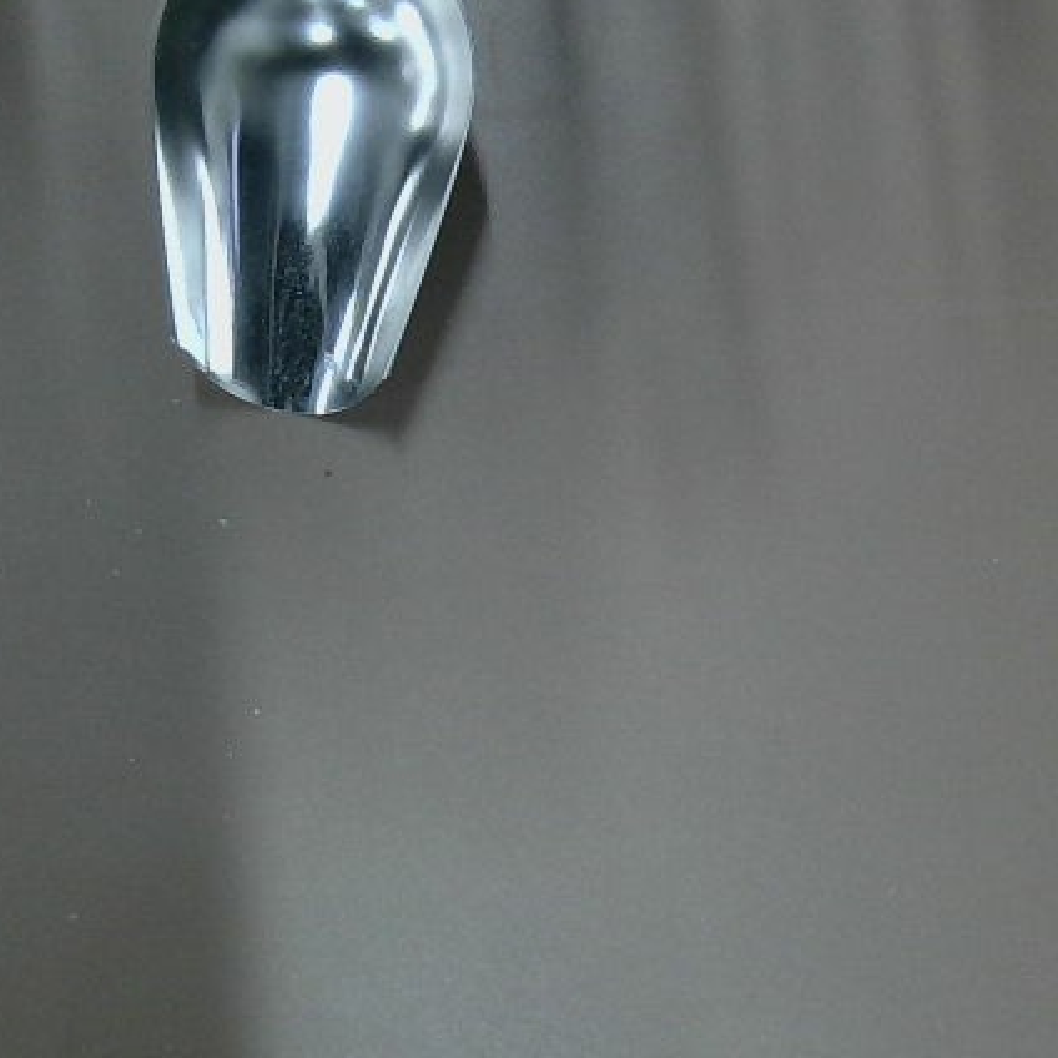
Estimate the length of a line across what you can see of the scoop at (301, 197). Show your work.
Real span ≈ 8.9 cm
Endpoints: (160, 197), (447, 197)
Apparent span = 447 − 160 = 287 px
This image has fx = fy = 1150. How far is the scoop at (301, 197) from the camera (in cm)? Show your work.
Depth = focal length × real span / apparent span = 1150 × 8.9 / 287 = 35.7 cm
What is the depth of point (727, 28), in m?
0.392
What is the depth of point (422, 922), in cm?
37.9
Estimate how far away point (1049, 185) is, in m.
0.395
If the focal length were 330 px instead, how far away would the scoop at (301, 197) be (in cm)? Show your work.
Depth = focal length × real span / apparent span = 330 × 8.9 / 287 = 10.2 cm
